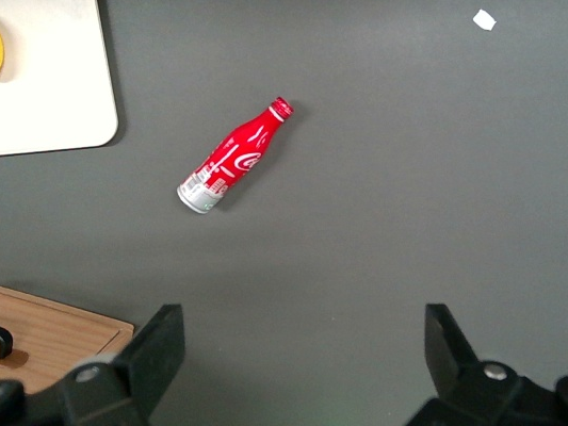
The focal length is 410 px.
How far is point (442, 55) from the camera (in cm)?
56.0
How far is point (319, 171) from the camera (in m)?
0.58
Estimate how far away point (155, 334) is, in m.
0.12
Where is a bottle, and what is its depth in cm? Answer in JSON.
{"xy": [241, 149], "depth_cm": 51.3}
